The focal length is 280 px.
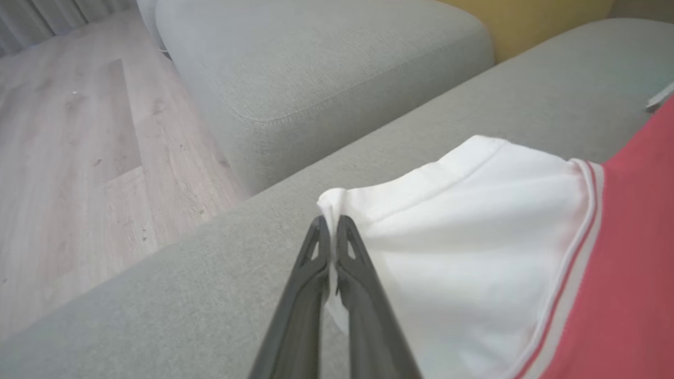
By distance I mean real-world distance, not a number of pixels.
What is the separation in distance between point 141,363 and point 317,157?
336 mm

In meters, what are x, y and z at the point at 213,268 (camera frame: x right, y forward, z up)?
(-0.099, 0.215, -0.063)

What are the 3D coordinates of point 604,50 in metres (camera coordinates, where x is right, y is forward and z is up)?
(0.361, 0.363, 0.188)

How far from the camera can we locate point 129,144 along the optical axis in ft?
3.303

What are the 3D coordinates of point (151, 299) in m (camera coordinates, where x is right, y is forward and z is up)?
(-0.146, 0.206, -0.086)

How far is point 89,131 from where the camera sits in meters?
1.116

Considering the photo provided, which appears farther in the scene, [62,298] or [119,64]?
[119,64]

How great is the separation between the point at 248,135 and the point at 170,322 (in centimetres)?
30.3

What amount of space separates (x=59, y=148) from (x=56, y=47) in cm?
176.6

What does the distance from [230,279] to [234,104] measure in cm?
33.6

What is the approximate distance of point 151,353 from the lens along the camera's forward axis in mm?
173

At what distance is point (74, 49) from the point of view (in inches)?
75.85

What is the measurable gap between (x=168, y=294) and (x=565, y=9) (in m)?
0.785

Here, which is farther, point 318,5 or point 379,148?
point 318,5

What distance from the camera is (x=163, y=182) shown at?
0.846 m

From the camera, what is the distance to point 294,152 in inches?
17.02

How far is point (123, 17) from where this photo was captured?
2.312 m

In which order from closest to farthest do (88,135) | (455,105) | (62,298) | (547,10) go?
(455,105) < (547,10) < (62,298) < (88,135)

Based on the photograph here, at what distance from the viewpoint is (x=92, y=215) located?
2.595 ft

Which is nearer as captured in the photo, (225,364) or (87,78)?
(225,364)

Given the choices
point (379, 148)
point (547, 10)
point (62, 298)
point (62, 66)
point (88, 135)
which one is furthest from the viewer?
point (62, 66)

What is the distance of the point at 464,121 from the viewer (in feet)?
0.962

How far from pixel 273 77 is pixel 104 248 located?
675 mm
